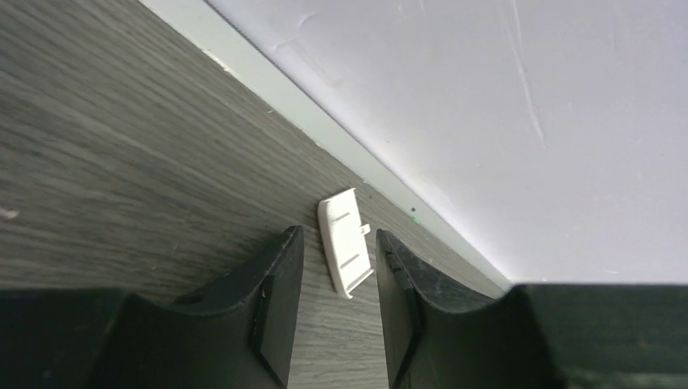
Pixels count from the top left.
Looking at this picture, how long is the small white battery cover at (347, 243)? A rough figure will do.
5 cm

